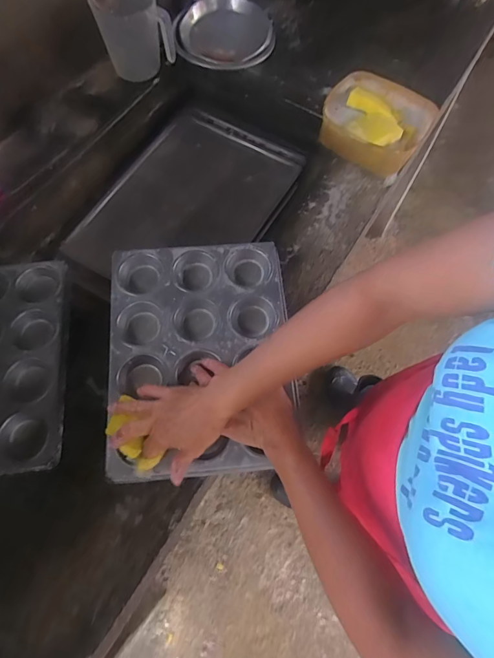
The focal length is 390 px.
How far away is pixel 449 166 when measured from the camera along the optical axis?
178.8 centimetres

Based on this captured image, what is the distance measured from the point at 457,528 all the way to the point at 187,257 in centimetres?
46.4

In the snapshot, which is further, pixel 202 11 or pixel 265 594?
pixel 265 594

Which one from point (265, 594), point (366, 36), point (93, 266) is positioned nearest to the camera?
point (93, 266)

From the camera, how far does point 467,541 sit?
0.713ft

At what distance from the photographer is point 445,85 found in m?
0.980

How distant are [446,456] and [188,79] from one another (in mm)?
946

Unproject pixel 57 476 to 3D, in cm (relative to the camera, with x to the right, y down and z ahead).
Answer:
(-27.1, 21.0, 55.6)

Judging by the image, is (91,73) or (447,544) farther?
(91,73)

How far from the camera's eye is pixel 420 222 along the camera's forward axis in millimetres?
1671

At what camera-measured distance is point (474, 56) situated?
1015mm

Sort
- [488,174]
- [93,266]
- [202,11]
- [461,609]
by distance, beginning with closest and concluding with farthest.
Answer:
[461,609]
[93,266]
[202,11]
[488,174]

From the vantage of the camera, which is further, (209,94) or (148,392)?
(209,94)

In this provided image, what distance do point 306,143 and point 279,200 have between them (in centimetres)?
18.9

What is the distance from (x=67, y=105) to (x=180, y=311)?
605 mm

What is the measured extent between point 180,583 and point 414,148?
124.4cm

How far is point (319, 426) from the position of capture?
50.99 inches

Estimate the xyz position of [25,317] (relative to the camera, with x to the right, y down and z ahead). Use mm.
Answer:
(-335, -18, 588)

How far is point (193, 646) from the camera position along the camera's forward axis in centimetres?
108.7

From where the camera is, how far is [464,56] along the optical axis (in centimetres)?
101.1

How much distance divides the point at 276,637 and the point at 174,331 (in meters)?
1.060

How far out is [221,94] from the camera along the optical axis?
2.961 feet

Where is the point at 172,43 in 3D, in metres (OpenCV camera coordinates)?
(-0.152, -0.585, 0.797)
